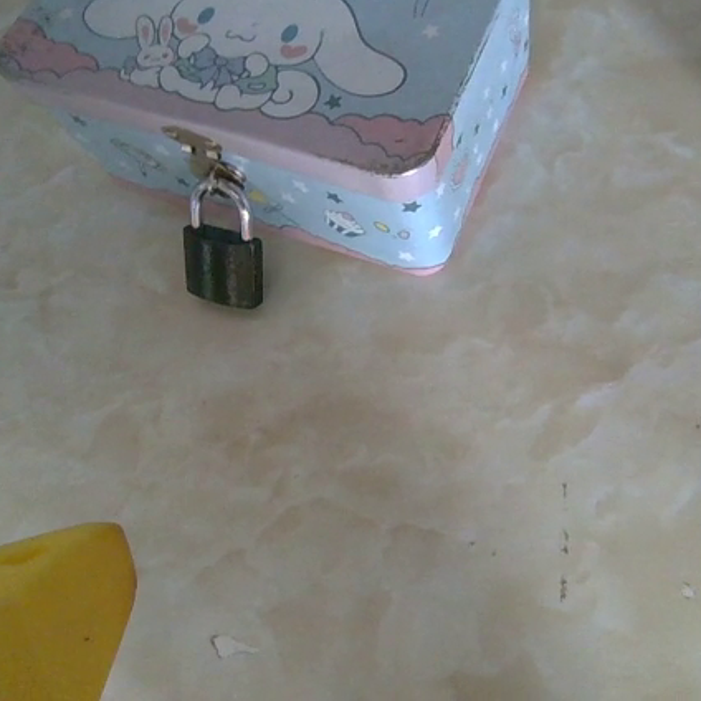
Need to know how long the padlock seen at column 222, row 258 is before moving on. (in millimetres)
49
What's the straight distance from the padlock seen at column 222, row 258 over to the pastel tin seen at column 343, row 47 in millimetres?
92
